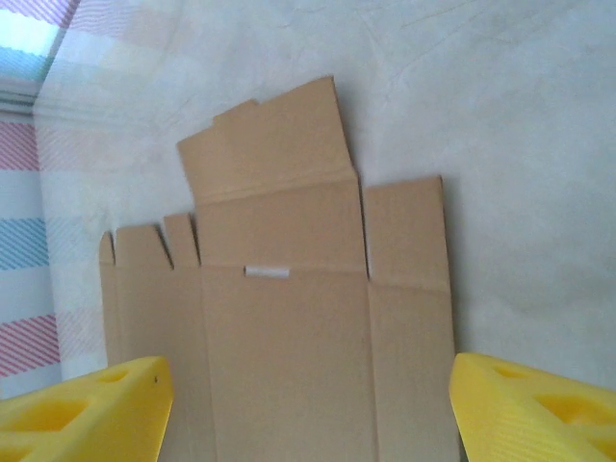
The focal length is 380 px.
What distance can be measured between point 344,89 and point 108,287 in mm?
359

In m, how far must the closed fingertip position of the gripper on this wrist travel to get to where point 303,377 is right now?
0.109

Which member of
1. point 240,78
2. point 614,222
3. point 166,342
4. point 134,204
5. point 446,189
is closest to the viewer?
point 614,222

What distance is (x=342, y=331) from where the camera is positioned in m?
0.173

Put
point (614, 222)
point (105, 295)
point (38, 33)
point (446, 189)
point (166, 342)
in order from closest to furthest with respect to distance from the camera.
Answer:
point (614, 222) → point (446, 189) → point (166, 342) → point (105, 295) → point (38, 33)

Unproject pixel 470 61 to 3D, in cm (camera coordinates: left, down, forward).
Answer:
(-5.6, -5.7, 12.5)

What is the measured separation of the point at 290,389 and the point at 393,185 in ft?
0.404

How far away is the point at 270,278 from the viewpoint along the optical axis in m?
0.208

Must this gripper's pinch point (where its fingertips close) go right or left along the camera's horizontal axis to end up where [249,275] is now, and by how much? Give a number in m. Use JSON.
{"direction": "left", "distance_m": 0.033}

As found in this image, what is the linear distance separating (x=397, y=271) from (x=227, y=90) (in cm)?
15.0

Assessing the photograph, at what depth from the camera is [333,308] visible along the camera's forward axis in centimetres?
17.6

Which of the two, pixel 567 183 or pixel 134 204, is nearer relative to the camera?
pixel 567 183

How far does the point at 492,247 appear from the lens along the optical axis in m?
0.124

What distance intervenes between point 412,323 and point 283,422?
107 millimetres

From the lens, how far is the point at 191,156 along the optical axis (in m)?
0.262

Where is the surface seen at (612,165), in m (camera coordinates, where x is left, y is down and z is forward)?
(-0.083, -0.018, 0.101)

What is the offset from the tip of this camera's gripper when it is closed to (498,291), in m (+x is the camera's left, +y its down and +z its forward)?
(-0.063, -0.016, 0.031)

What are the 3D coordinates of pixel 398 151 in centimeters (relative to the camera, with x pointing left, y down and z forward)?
(-3.7, -3.1, 14.7)

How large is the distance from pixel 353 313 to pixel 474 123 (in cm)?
9.1

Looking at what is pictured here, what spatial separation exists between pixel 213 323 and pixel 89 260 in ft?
0.920

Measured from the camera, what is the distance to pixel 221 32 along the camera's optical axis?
0.227 m

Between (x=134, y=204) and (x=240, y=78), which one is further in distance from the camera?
(x=134, y=204)

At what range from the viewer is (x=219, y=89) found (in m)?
0.232

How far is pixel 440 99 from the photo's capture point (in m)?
0.133

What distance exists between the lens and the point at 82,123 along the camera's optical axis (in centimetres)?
44.2

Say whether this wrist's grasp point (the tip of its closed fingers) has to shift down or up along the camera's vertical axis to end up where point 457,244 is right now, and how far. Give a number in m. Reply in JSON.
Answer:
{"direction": "up", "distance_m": 0.031}

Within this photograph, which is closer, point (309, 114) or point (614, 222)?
point (614, 222)
